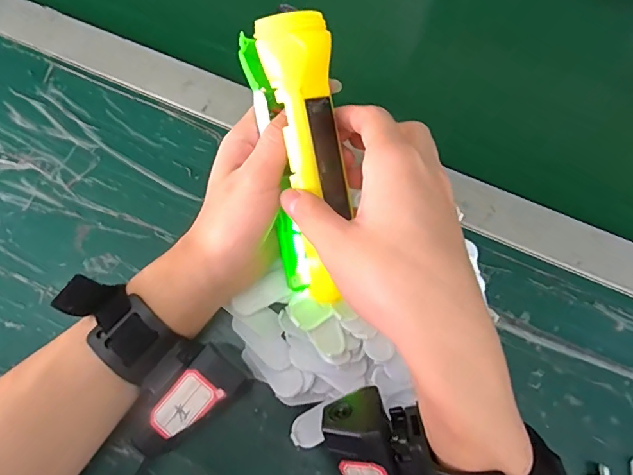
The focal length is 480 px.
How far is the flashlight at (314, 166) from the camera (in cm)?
28.8
